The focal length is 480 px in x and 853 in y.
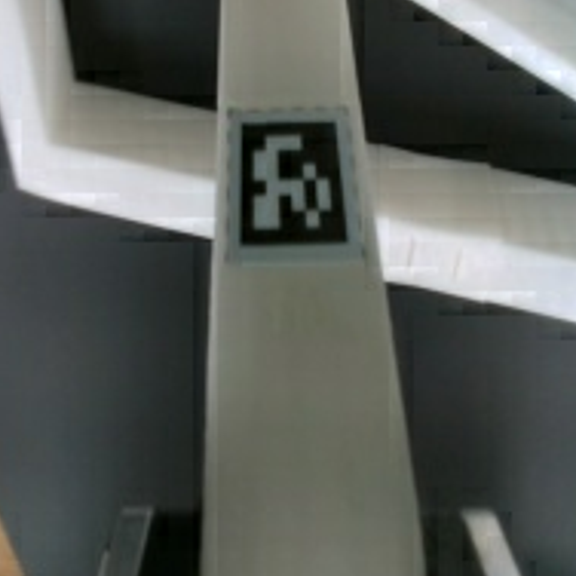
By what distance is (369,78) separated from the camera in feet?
0.721

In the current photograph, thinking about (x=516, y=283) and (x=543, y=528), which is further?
(x=543, y=528)

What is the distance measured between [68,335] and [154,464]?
9.3cm

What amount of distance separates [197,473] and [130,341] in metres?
0.091

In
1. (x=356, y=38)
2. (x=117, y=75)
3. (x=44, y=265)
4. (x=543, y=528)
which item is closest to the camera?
(x=356, y=38)

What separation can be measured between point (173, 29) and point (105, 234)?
0.097 m

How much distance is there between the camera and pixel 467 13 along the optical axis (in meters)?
0.166

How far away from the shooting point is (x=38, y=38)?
208 millimetres

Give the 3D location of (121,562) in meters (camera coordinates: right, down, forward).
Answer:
(-0.027, 0.025, 0.079)

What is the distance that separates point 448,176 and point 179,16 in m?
0.131

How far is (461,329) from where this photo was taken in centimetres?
27.8

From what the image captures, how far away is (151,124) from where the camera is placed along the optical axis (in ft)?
0.757

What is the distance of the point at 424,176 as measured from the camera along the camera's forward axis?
226 mm

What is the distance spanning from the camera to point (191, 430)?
0.356 m

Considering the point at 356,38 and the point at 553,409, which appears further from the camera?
the point at 553,409

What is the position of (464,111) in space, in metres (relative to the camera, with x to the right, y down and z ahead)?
(0.079, -0.045, 0.222)

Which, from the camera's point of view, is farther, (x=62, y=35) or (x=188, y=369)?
(x=188, y=369)

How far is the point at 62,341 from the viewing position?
33.4cm

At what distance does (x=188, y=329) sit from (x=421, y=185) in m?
0.157

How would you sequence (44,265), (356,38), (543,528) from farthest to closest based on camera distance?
(543,528), (44,265), (356,38)

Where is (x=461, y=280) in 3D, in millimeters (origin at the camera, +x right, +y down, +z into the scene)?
(78, -2, 222)

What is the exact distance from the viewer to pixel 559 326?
0.268m

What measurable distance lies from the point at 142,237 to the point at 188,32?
0.286ft
